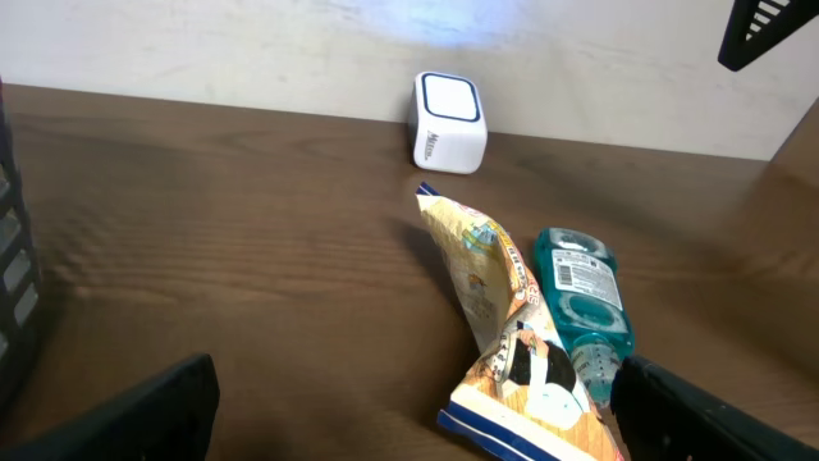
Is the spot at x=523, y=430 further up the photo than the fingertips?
No
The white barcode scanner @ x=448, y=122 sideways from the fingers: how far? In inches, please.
1.7 inches to the right
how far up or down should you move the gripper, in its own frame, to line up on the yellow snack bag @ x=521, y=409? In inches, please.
3.8 inches down
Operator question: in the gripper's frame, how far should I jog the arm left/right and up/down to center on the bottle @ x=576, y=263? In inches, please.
5.7 inches to the right, 4.5 inches down
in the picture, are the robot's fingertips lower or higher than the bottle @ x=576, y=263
Lower
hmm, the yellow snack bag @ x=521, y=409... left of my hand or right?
Right
